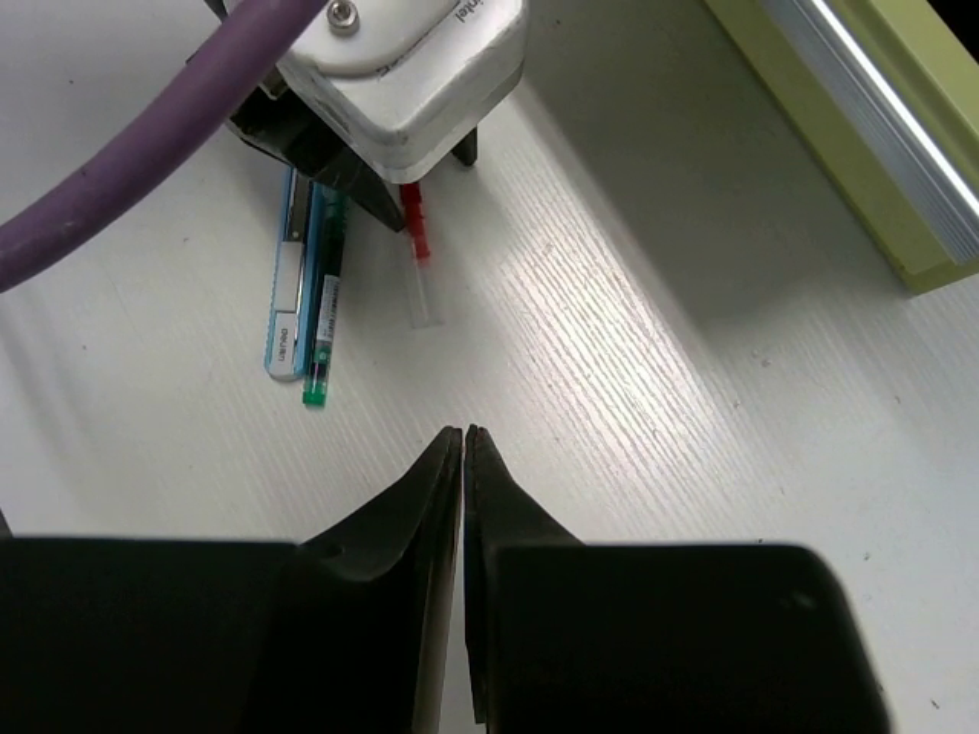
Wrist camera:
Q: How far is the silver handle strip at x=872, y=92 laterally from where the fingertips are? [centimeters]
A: 9.4 cm right
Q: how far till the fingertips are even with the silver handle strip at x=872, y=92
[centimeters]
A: about 5.6 cm
